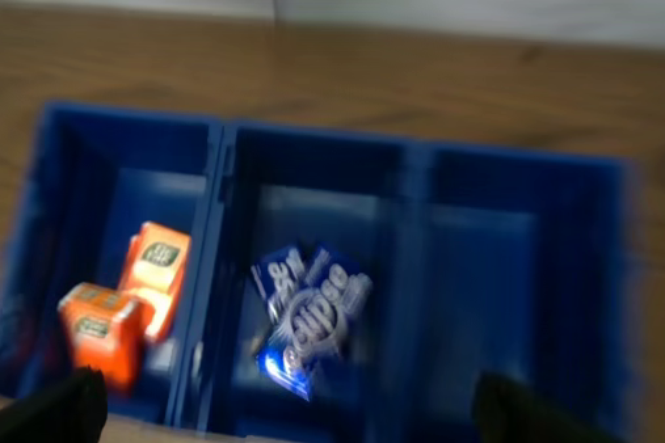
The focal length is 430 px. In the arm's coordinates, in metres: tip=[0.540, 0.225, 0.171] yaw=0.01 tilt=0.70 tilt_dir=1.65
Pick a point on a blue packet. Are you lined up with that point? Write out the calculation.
Blue packet: at (324, 308)
Spot straight below the gripper: (309, 347)
Gap right in the picture ≈ 0.008 m
Gap up in the picture ≈ 0.022 m
Picture right, in the arm's axes = (cos(yaw), sin(yaw)) = (cos(0.01), sin(0.01)) = (1.000, 0.010)
Picture up, in the arm's axes = (-sin(yaw), cos(yaw)) = (-0.010, 1.000)
Move = gap right × picture right + gap up × picture up = 0.008 × (1.000, 0.010) + 0.022 × (-0.010, 1.000) = (0.008, 0.022) m
New position = tip + move = (0.540, 0.225) + (0.008, 0.022) = (0.548, 0.247) m
Distance to move = √(0.008² + 0.022²) = 0.023 m
Lined up (within 0.02 m)? 0.023 ≥ 0.02, so no
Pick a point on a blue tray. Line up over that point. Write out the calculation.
Blue tray: at (478, 227)
Spot straight below the gripper: (309, 347)
Gap right in the picture ≈ 0.109 m
Gap up in the picture ≈ 0.079 m
Picture right, in the arm's axes = (cos(yaw), sin(yaw)) = (cos(0.01), sin(0.01)) = (1.000, 0.010)
Picture up, in the arm's axes = (-sin(yaw), cos(yaw)) = (-0.010, 1.000)
Move = gap right × picture right + gap up × picture up = 0.109 × (1.000, 0.010) + 0.079 × (-0.010, 1.000) = (0.108, 0.080) m
New position = tip + move = (0.540, 0.225) + (0.108, 0.080) = (0.648, 0.305) m
Distance to move = √(0.108² + 0.080²) = 0.134 m
Already lined up (within 0.02 m)? 0.134 ≥ 0.02, so no
